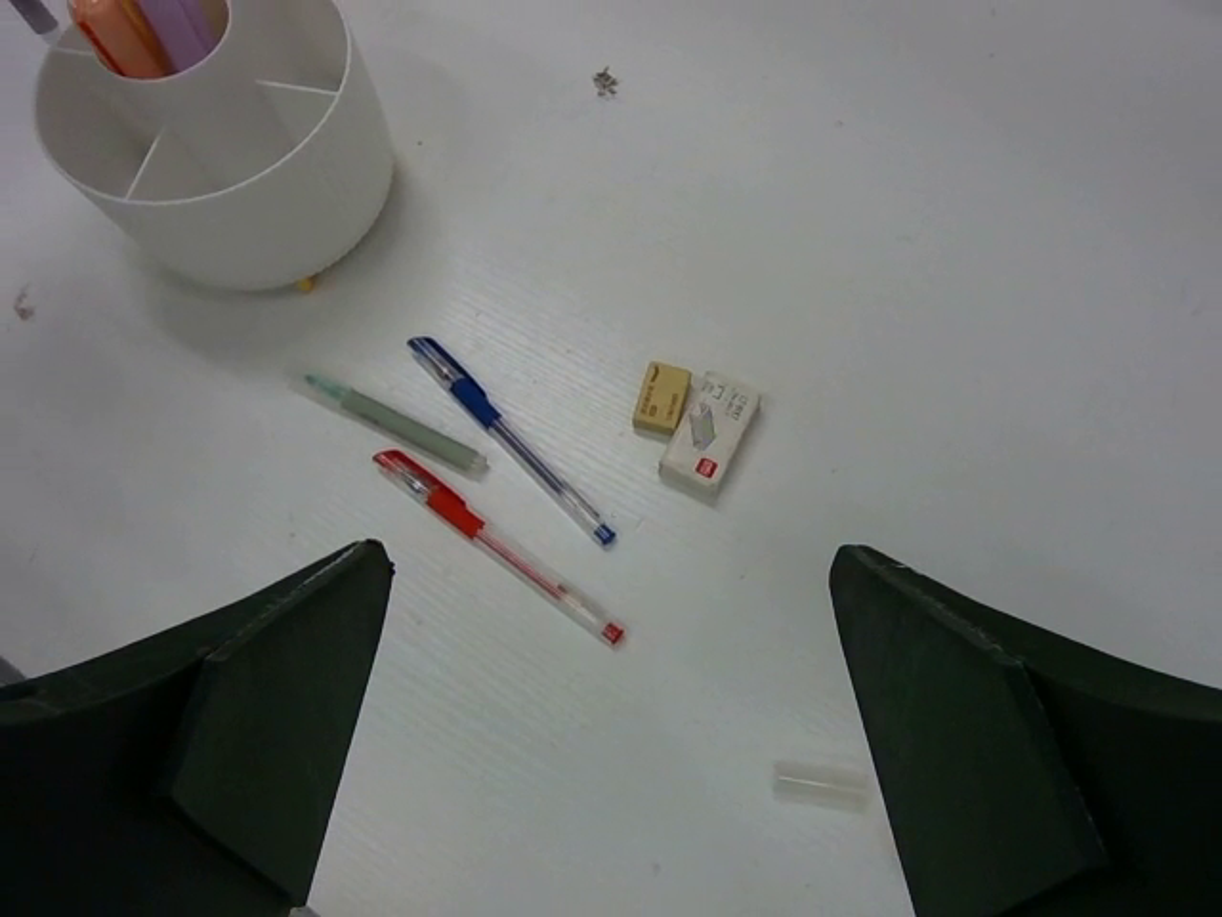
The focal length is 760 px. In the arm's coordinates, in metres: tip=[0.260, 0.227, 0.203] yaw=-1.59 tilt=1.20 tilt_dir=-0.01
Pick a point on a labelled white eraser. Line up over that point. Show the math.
Labelled white eraser: pixel (697, 457)
Where the gripper would land: (628, 653)
Offset right in the picture ≈ 0.033 m
Offset up in the picture ≈ 0.088 m
Picture right, in the arm's axes = (cos(yaw), sin(yaw)) = (cos(-1.59), sin(-1.59)) = (-0.019, -1.000)
Picture up, in the arm's axes = (-sin(yaw), cos(yaw)) = (1.000, -0.019)
Move = offset right · picture right + offset up · picture up = 0.033 · (-0.019, -1.000) + 0.088 · (1.000, -0.019) = (0.087, -0.035) m
New position = tip + move = (0.260, 0.227) + (0.087, -0.035) = (0.347, 0.192) m
Length of the move = √(0.087² + (-0.035)²) = 0.094 m
Already lined up (within 0.02 m)? 0.094 ≥ 0.02, so no
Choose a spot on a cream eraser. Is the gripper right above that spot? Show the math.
Cream eraser: pixel (663, 390)
Where the gripper would land: (628, 653)
Offset right in the picture ≈ 0.019 m
Offset up in the picture ≈ 0.123 m
Picture right, in the arm's axes = (cos(yaw), sin(yaw)) = (cos(-1.59), sin(-1.59)) = (-0.019, -1.000)
Picture up, in the arm's axes = (-sin(yaw), cos(yaw)) = (1.000, -0.019)
Move = offset right · picture right + offset up · picture up = 0.019 · (-0.019, -1.000) + 0.123 · (1.000, -0.019) = (0.123, -0.021) m
New position = tip + move = (0.260, 0.227) + (0.123, -0.021) = (0.383, 0.206) m
Length of the move = √(0.123² + (-0.021)²) = 0.125 m
Lined up (within 0.02 m)? 0.125 ≥ 0.02, so no
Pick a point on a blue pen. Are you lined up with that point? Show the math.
Blue pen: pixel (443, 367)
Where the gripper would land: (628, 653)
Offset right in the picture ≈ -0.092 m
Offset up in the picture ≈ 0.140 m
Picture right, in the arm's axes = (cos(yaw), sin(yaw)) = (cos(-1.59), sin(-1.59)) = (-0.019, -1.000)
Picture up, in the arm's axes = (-sin(yaw), cos(yaw)) = (1.000, -0.019)
Move = offset right · picture right + offset up · picture up = -0.092 · (-0.019, -1.000) + 0.140 · (1.000, -0.019) = (0.142, 0.089) m
New position = tip + move = (0.260, 0.227) + (0.142, 0.089) = (0.402, 0.316) m
Length of the move = √(0.142² + 0.089²) = 0.168 m
Lined up (within 0.02 m)? 0.168 ≥ 0.02, so no
